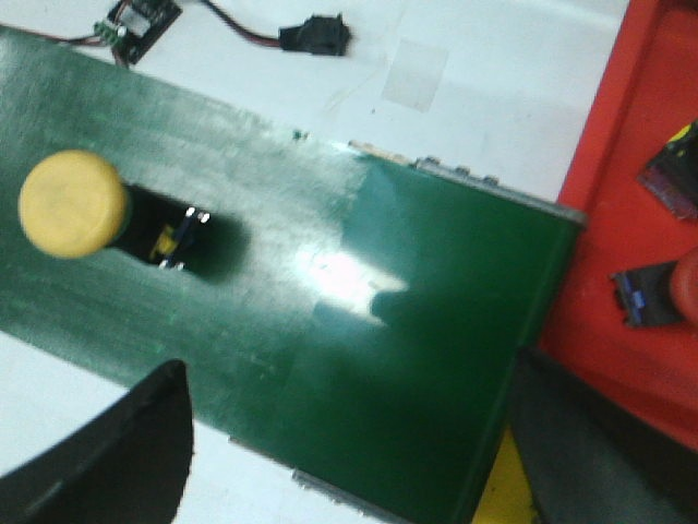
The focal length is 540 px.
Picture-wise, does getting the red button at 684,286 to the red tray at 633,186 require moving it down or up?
up

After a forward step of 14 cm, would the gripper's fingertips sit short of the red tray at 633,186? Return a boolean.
true

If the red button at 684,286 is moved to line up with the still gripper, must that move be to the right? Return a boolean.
false

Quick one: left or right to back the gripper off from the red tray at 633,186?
left

